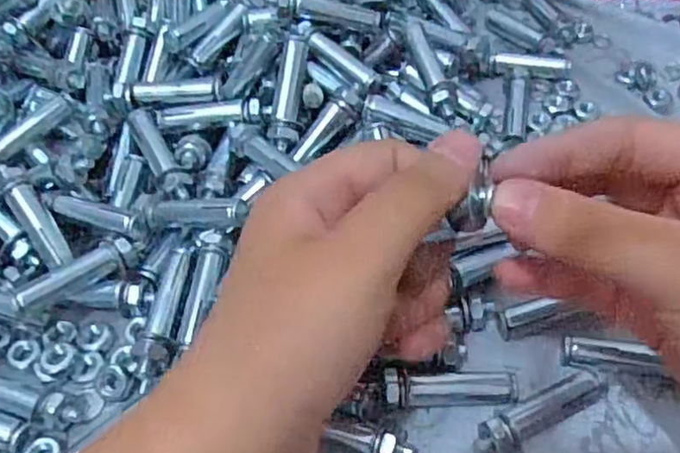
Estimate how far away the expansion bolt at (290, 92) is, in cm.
30.3
